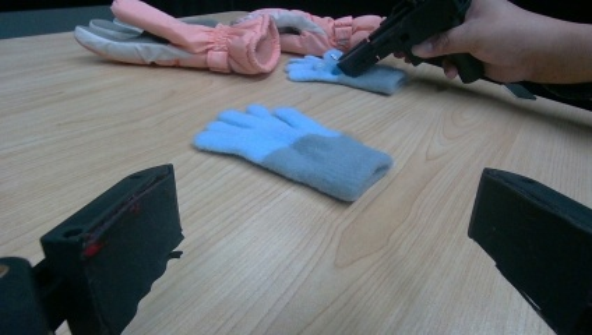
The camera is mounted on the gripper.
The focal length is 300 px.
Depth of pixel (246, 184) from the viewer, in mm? 193 millimetres
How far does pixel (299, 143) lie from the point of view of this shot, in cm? 21.2 centimetres
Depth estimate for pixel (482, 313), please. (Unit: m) 0.137 metres
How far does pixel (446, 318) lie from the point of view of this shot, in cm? 13.4 centimetres
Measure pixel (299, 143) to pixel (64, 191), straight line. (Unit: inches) 5.7 inches
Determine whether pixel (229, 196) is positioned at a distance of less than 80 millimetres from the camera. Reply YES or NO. NO
